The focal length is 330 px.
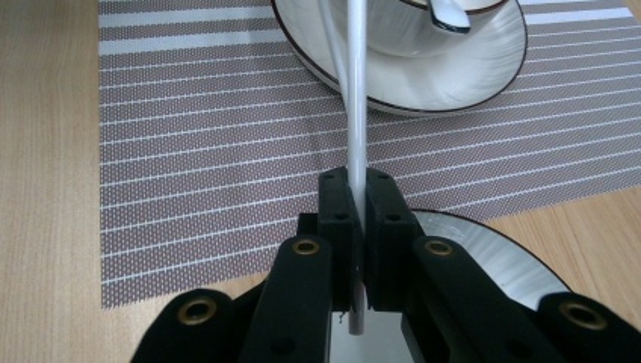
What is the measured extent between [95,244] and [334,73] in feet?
0.544

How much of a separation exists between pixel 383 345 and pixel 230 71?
183mm

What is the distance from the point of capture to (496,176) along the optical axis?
0.216 meters

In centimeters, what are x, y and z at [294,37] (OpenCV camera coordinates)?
(-1.6, -9.0, 20.6)

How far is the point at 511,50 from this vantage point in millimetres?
227

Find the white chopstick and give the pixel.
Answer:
(356, 114)

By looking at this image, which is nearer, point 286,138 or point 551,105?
point 286,138

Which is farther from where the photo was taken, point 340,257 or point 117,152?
point 117,152

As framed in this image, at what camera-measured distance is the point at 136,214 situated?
0.565 ft

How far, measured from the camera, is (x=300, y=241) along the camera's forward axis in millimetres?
70

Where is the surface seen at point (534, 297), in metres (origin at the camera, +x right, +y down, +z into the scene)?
(0.104, 0.057, 0.159)

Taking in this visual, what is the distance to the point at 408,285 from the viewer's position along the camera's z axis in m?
0.073

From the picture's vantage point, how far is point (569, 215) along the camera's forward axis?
215 millimetres

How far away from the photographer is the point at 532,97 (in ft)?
0.815

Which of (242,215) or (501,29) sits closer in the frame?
(242,215)

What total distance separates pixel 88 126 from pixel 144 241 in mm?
77

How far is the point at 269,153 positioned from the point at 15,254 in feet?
0.438

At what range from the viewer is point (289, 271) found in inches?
2.44
